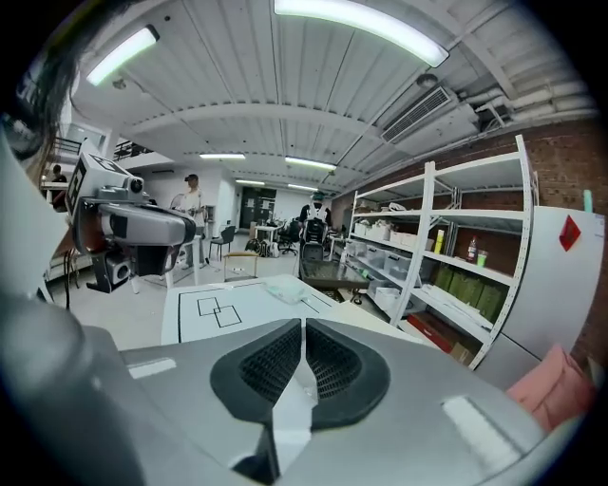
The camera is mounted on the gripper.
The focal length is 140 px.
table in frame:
Y
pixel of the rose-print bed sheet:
not in this picture
